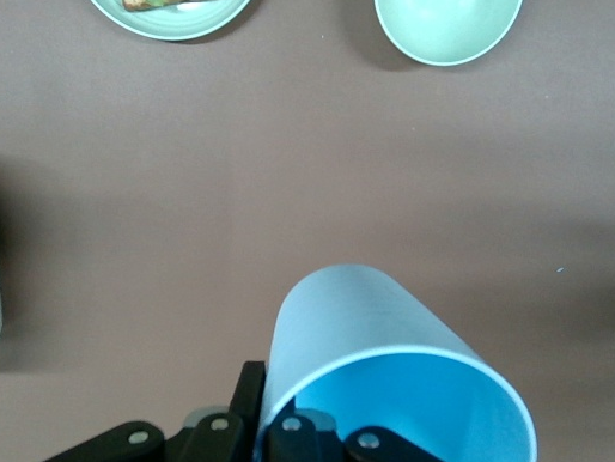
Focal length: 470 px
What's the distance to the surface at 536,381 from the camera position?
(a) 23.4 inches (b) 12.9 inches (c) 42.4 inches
(a)
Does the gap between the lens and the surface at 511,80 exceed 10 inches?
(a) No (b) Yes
(b)
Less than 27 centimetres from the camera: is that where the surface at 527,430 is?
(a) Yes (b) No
(a)
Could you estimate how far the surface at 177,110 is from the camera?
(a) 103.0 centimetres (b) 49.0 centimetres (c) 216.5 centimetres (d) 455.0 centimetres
(b)
